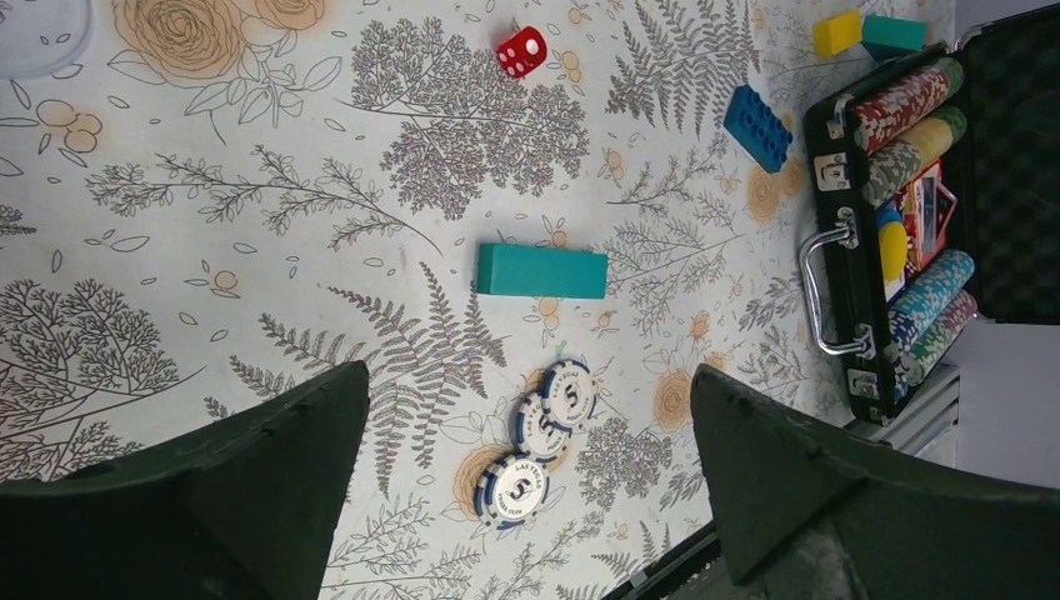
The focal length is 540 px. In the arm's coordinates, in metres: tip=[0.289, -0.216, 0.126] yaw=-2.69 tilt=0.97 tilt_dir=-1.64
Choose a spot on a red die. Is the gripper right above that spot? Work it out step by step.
Red die: pixel (524, 50)
Where the gripper would land: (378, 331)
Error right in the image ≈ 0.066 m
Error up in the image ≈ 0.131 m
Image right, in the arm's axes = (cos(yaw), sin(yaw)) = (cos(-2.69), sin(-2.69)) = (-0.900, -0.436)
Image up, in the arm's axes = (-sin(yaw), cos(yaw)) = (0.436, -0.900)
Move = error right × image right + error up × image up = 0.066 × (-0.900, -0.436) + 0.131 × (0.436, -0.900) = (-0.002, -0.147) m
New position = tip + move = (0.289, -0.216) + (-0.002, -0.147) = (0.287, -0.363) m
Distance to move = √((-0.002)² + (-0.147)²) = 0.147 m
Lined up (within 0.02 m)? 0.147 ≥ 0.02, so no
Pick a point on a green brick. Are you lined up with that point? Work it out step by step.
Green brick: pixel (520, 269)
Where the gripper would land: (378, 331)
Error right in the image ≈ 0.069 m
Error up in the image ≈ 0.027 m
Image right, in the arm's axes = (cos(yaw), sin(yaw)) = (cos(-2.69), sin(-2.69)) = (-0.900, -0.436)
Image up, in the arm's axes = (-sin(yaw), cos(yaw)) = (0.436, -0.900)
Move = error right × image right + error up × image up = 0.069 × (-0.900, -0.436) + 0.027 × (0.436, -0.900) = (-0.050, -0.054) m
New position = tip + move = (0.289, -0.216) + (-0.050, -0.054) = (0.239, -0.270) m
Distance to move = √((-0.050)² + (-0.054)²) = 0.074 m
Lined up (within 0.02 m)? 0.074 ≥ 0.02, so no
